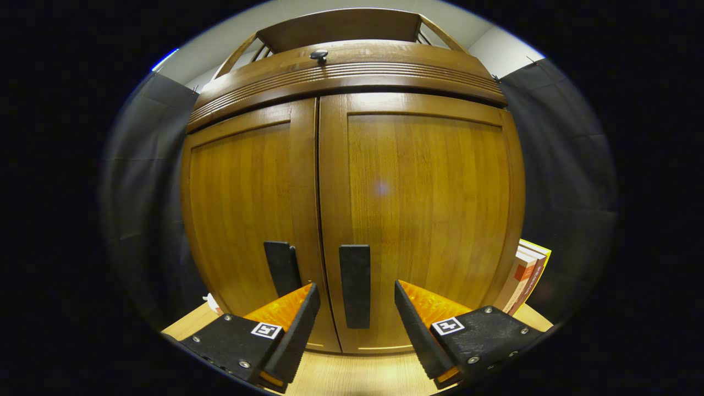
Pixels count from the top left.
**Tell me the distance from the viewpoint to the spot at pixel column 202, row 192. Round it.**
Approximately 22 cm

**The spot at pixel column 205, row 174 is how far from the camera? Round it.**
Approximately 21 cm

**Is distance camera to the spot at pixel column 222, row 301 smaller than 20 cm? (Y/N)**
N

